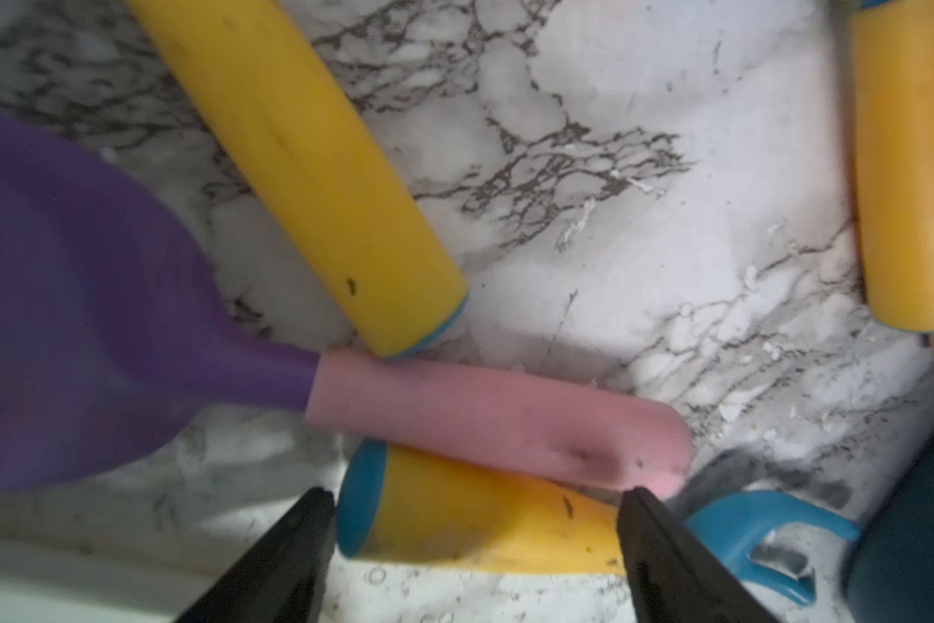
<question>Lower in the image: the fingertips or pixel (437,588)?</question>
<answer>pixel (437,588)</answer>
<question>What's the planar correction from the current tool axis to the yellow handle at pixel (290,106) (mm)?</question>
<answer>left by 29 mm and up by 85 mm</answer>
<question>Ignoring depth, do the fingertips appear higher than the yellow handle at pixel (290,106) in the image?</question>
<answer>no</answer>
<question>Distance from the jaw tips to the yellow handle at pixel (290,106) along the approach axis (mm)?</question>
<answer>5 mm</answer>
